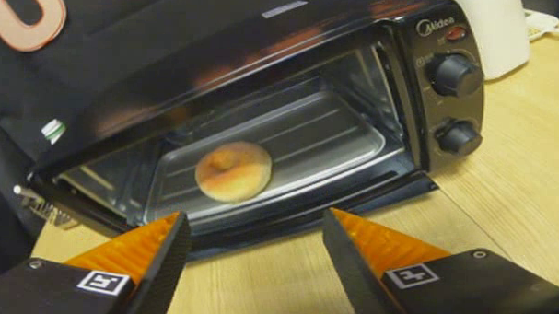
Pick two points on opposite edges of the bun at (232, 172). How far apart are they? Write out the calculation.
Real size ≈ 7.0 cm
Endpoints: (197, 185), (271, 159)
Size in the image = √((271 − 197)² + (185 − 159)²) = 78 px
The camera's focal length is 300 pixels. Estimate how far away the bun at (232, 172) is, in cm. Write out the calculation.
Depth = focal length × real size ÷ size in the image = 300 × 7.0 ÷ 78 = 26.9 cm
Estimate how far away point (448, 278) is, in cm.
6.4
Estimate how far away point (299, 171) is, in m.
0.241
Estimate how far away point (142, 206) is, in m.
0.292
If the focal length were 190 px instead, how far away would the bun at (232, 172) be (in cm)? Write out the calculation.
Depth = focal length × real size ÷ size in the image = 190 × 7.0 ÷ 78 = 17.1 cm
